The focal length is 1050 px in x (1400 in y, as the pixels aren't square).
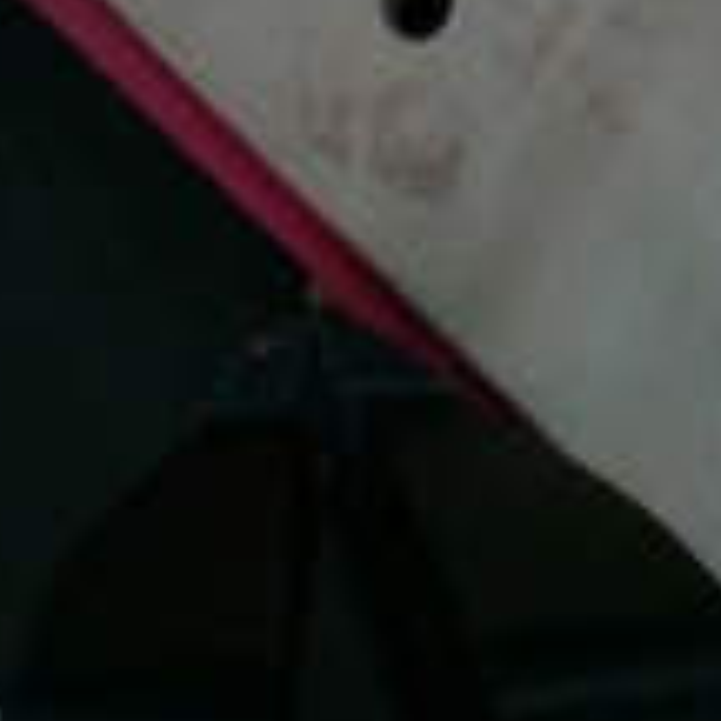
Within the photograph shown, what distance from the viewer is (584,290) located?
12.1cm

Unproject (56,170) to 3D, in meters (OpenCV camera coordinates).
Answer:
(-0.073, -0.034, 0.246)

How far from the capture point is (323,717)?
9.22 inches

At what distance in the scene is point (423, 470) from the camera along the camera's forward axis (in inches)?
3.96

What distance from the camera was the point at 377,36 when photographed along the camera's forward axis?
0.123 metres

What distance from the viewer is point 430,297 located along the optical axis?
12.3 cm

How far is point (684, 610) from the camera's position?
0.079 metres

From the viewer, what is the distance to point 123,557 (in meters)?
0.086

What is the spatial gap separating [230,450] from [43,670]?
0.109 ft

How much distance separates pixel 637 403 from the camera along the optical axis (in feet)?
0.395

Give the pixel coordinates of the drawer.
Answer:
(163,110)

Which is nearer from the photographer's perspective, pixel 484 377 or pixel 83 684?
pixel 83 684

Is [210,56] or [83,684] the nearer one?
[83,684]

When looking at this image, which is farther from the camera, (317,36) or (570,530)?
(317,36)

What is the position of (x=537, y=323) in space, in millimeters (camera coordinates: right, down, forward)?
(20, -3, 121)

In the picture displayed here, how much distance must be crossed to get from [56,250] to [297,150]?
13.7 cm

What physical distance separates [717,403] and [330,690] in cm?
13.3

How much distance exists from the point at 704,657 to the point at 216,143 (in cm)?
7.9
